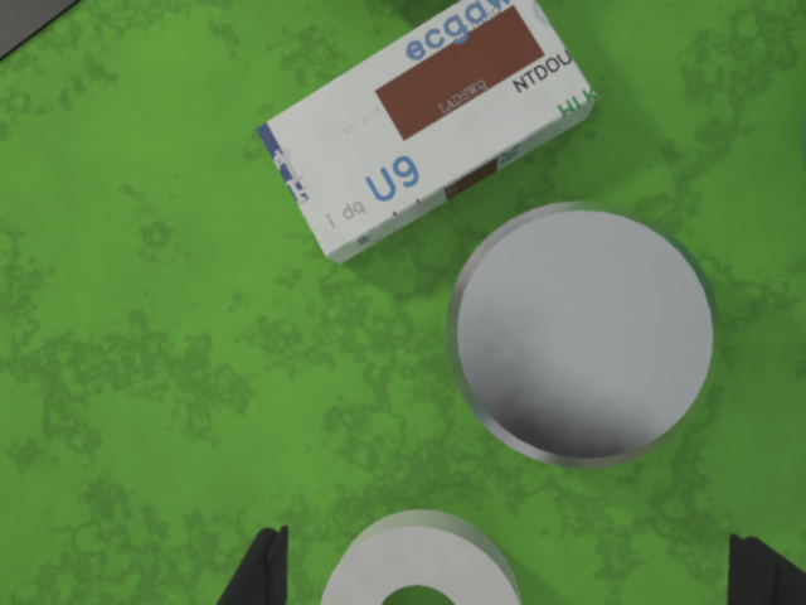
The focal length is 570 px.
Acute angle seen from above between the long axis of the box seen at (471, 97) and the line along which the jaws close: 31 degrees
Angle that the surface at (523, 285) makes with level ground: 0 degrees
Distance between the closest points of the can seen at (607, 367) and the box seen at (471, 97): 2.3 cm
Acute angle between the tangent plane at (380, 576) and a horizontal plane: 0 degrees
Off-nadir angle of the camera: 8 degrees
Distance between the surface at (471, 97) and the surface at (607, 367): 10.3 cm
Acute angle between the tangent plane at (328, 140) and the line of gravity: 90 degrees
